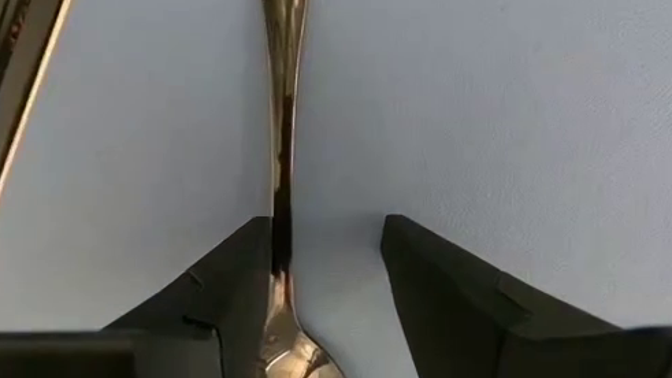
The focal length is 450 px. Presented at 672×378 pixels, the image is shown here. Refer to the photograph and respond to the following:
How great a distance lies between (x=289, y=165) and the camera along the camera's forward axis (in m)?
0.095

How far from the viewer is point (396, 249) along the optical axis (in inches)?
3.83

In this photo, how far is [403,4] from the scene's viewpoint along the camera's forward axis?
0.295 ft

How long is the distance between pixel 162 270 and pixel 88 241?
0.058 ft

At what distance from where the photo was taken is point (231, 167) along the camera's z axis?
94 mm

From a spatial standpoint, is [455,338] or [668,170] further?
[668,170]

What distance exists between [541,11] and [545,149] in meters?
0.028

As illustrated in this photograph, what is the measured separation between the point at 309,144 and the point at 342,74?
0.016m

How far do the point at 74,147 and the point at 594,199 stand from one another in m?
0.112

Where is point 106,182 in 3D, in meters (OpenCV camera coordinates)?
(-0.050, -0.001, 0.093)

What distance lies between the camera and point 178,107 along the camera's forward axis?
9.1 centimetres

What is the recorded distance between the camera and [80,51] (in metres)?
0.088

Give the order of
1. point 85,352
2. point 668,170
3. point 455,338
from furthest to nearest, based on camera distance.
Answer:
point 668,170, point 455,338, point 85,352

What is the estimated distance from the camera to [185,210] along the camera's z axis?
0.312 ft

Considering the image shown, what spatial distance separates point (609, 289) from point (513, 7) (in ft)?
0.209

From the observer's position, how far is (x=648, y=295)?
103 mm

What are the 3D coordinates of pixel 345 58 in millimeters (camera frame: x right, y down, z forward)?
(2, -27, 91)

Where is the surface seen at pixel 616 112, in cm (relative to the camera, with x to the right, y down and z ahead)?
(5.8, -1.6, 9.6)

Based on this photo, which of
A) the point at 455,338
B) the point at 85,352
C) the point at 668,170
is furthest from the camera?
the point at 668,170

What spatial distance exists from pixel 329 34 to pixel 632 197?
7.3cm

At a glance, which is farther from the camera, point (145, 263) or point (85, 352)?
point (145, 263)

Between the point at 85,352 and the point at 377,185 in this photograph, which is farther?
the point at 377,185

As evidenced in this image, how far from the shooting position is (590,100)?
0.095 metres
